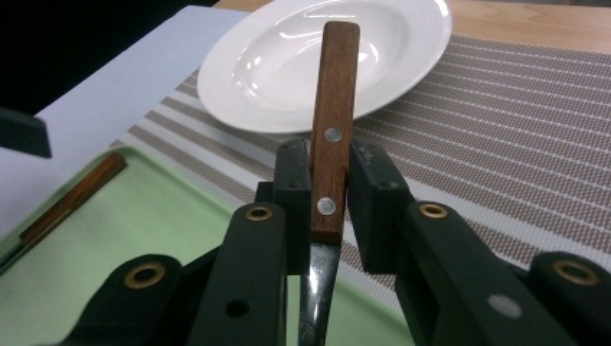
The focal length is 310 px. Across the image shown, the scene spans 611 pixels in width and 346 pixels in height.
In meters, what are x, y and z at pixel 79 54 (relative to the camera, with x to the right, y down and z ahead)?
(-0.339, -0.179, 0.468)

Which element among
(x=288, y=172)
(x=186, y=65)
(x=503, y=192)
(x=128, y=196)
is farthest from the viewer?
(x=186, y=65)

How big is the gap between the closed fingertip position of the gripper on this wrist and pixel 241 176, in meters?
0.140

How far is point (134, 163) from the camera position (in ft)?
0.917

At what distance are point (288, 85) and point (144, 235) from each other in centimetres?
16.9

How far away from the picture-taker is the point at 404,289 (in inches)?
3.05

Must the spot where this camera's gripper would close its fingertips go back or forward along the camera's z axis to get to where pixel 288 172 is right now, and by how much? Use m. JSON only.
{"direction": "back", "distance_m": 0.028}

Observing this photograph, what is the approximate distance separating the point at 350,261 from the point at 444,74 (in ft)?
0.560

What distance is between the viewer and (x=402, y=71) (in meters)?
0.215

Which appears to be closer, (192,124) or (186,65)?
(192,124)

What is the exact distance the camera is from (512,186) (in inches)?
7.05

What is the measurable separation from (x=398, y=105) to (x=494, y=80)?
0.072 metres

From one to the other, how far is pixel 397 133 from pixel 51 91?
50.3 cm

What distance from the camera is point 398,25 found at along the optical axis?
0.264 metres

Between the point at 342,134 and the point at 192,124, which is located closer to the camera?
the point at 342,134

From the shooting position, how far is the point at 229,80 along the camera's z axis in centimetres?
27.6

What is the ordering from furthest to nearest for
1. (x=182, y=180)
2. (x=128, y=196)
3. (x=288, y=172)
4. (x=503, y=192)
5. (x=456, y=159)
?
(x=128, y=196) → (x=182, y=180) → (x=456, y=159) → (x=503, y=192) → (x=288, y=172)

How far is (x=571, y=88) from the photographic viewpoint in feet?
0.686

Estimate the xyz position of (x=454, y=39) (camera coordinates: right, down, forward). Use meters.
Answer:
(0.130, -0.116, 0.270)

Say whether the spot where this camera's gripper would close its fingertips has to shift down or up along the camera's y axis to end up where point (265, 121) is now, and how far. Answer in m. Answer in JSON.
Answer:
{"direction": "up", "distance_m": 0.042}

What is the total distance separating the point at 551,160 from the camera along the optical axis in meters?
0.182

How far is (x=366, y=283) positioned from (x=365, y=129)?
4.54 inches

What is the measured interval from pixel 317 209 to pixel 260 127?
0.441ft

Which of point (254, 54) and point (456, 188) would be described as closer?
point (456, 188)

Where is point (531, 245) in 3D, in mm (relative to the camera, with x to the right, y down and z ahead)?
(115, 37, 157)

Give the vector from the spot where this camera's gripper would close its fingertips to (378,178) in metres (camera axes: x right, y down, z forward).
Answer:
(0.010, -0.005, -0.032)

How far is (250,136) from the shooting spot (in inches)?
10.48
